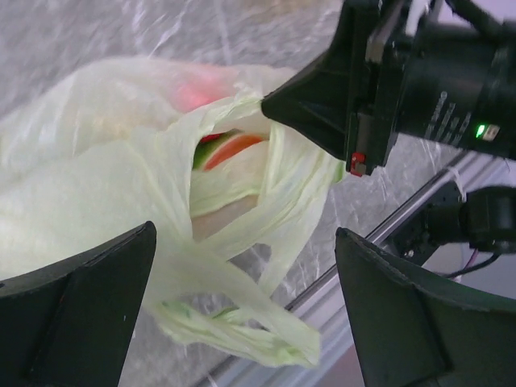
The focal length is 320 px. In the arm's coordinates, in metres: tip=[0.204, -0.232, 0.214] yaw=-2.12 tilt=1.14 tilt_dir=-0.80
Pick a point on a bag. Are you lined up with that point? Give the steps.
Bag: pixel (67, 148)
Going straight down, the gripper lands at: (160, 245)
Offset right in the picture ≈ -0.093 m
Offset up in the picture ≈ 0.085 m
Picture right, in the arm's axes = (cos(yaw), sin(yaw)) = (cos(-2.12), sin(-2.12)) = (-0.522, -0.853)
Picture up, in the arm's axes = (-sin(yaw), cos(yaw)) = (0.853, -0.522)
Move = offset right × picture right + offset up × picture up = -0.093 × (-0.522, -0.853) + 0.085 × (0.853, -0.522) = (0.121, 0.035) m
Goal = tip + move = (0.204, -0.232) + (0.121, 0.035) = (0.325, -0.197) m
Length of the move = √(0.121² + 0.035²) = 0.126 m
Lined up (within 0.02 m)? 0.126 ≥ 0.02, so no
